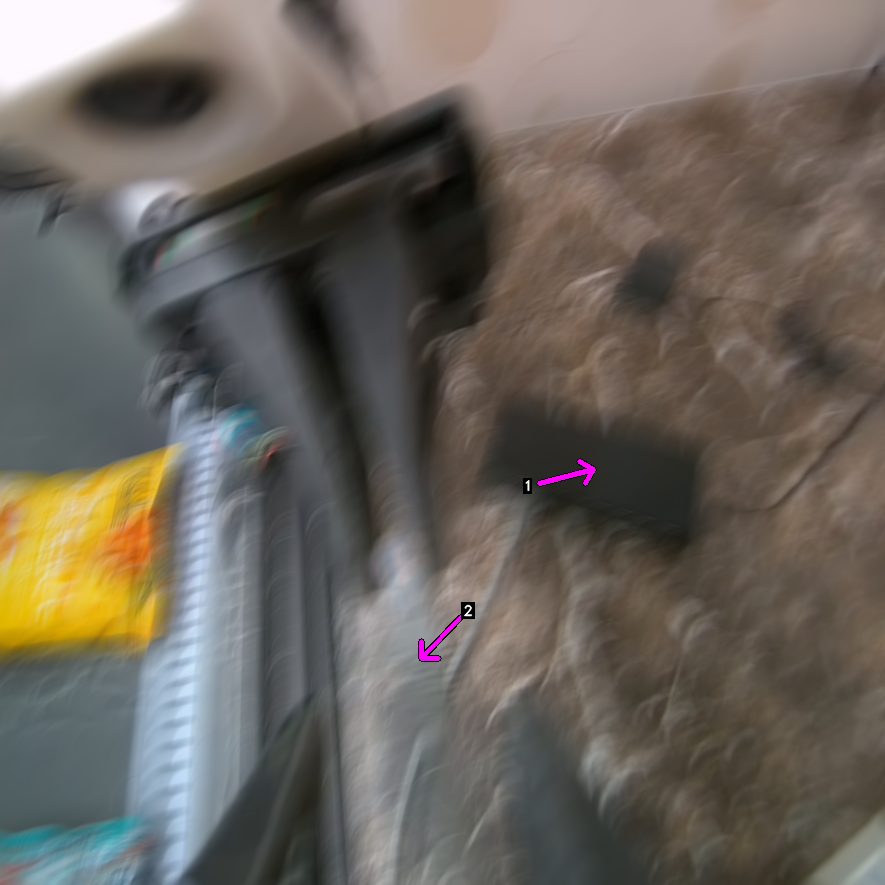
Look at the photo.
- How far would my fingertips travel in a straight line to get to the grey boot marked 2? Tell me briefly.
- About 30 mm straight-line.
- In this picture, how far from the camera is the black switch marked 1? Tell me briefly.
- It's roughly 341 mm from the lens.
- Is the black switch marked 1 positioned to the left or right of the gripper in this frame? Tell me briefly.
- For the black switch marked 1, it's right.
